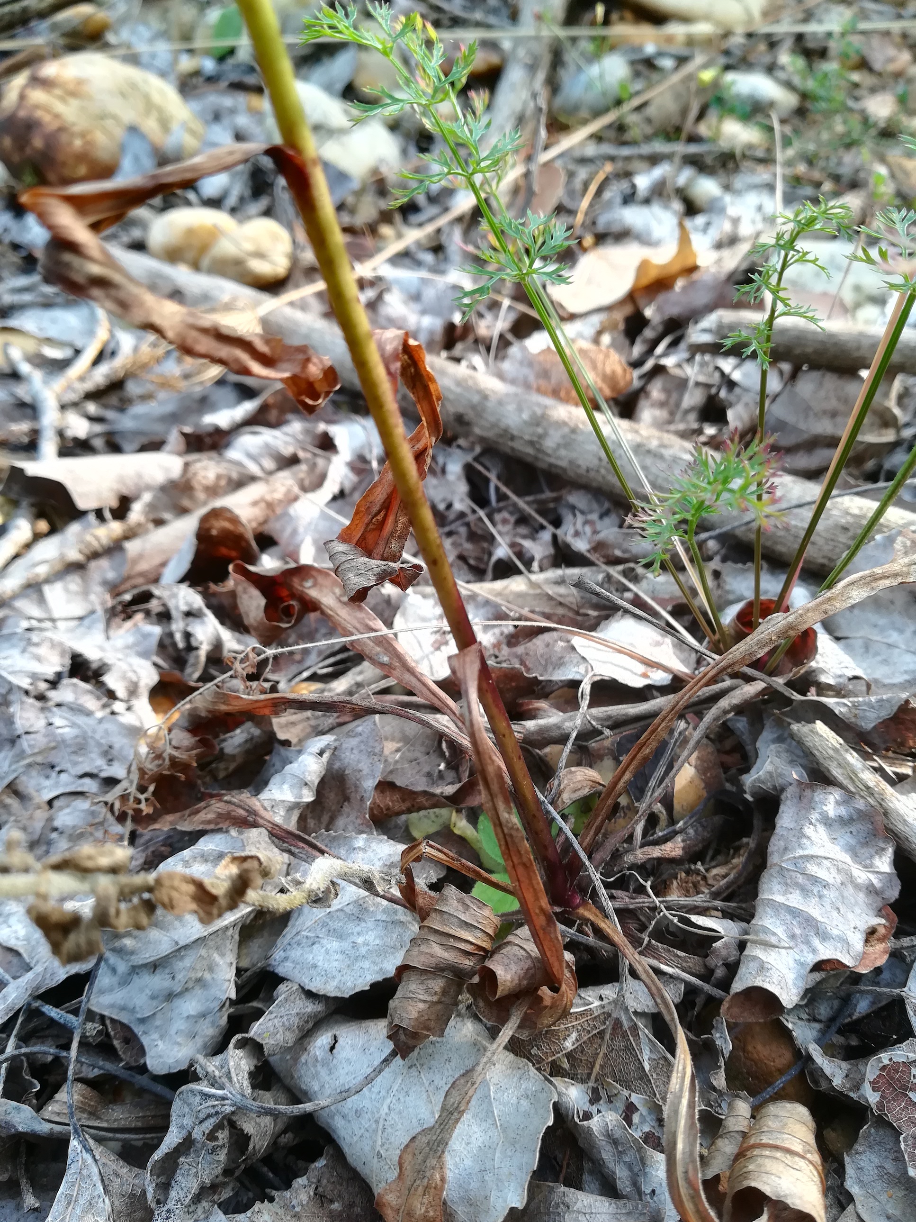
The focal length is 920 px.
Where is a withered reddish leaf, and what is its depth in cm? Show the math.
Pixel: (508, 821)
Endpoints: (457, 655), (557, 982)
Apparent size = √((557 − 457)² + (982 − 655)²) = 342 px
Actual size ≈ 6.9 cm
Distance = focal length × actual size ÷ apparent size = 920 × 6.9 ÷ 342 = 18.6 cm
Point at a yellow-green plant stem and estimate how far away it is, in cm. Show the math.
Pixel: (557, 342)
Endpoints: (450, 88), (713, 636)
Apparent size = √((713 − 450)² + (636 − 88)²) = 608 px
Actual size ≈ 15.6 cm
Distance = focal length × actual size ÷ apparent size = 920 × 15.6 ÷ 608 = 23.6 cm
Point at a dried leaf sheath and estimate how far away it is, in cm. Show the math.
Pixel: (383, 501)
Endpoints: (359, 601), (420, 345)
Apparent size = √((420 − 359)² + (601 − 345)²) = 263 px
Actual size ≈ 6.0 cm
Distance = focal length × actual size ÷ apparent size = 920 × 6.0 ÷ 263 = 21.0 cm
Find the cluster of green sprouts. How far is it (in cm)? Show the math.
Pixel: (708, 499)
Endpoints: (652, 570), (767, 442)
Apparent size = √((767 − 652)² + (570 − 442)²) = 172 px
Actual size ≈ 4.0 cm
Distance = focal length × actual size ÷ apparent size = 920 × 4.0 ÷ 172 = 21.4 cm
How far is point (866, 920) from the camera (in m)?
0.228
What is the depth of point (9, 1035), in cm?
24.9
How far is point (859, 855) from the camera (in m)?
0.238
